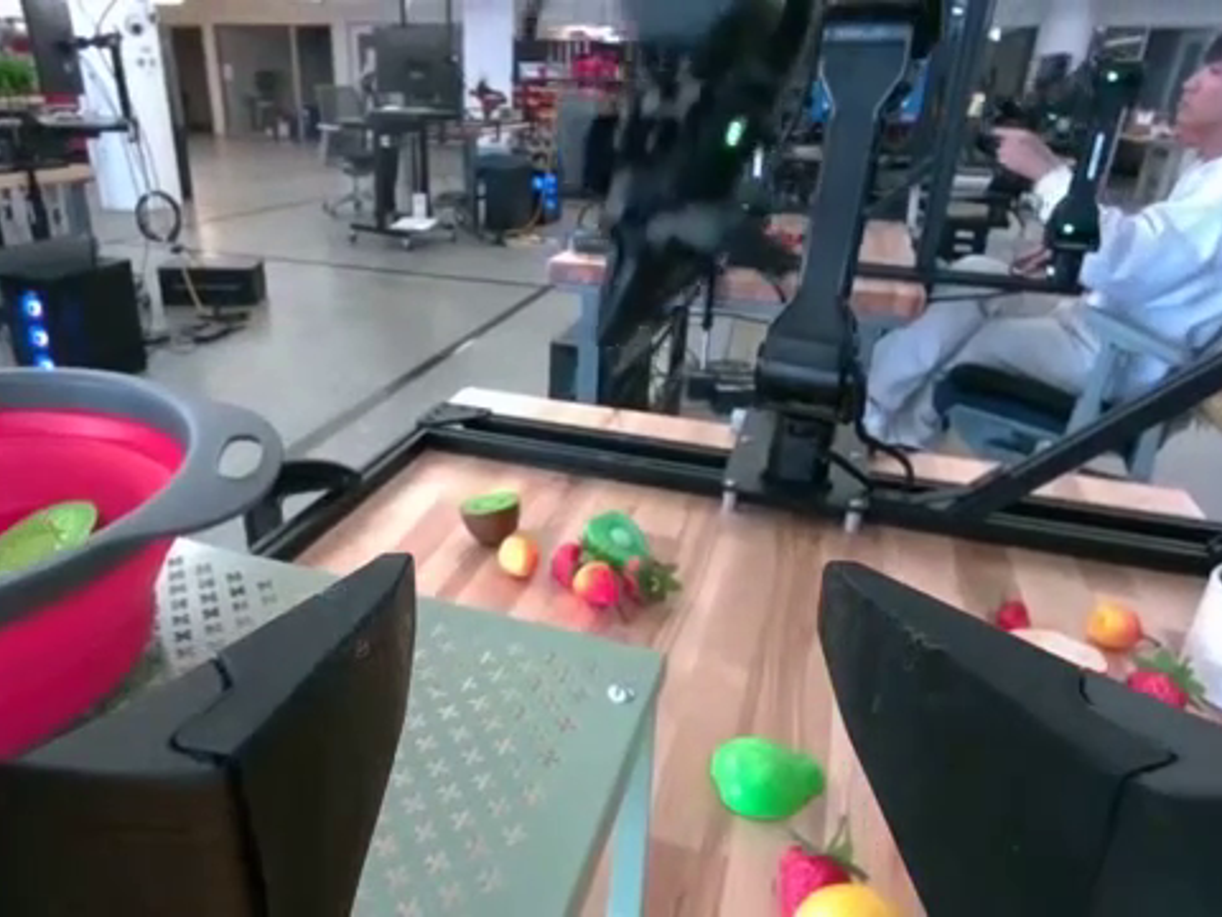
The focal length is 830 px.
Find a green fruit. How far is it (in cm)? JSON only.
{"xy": [767, 775], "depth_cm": 43.0}
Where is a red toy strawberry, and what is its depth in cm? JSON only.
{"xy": [1167, 673], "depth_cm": 50.0}
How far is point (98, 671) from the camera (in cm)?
25.9
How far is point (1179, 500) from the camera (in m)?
0.76
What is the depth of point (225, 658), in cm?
7.5
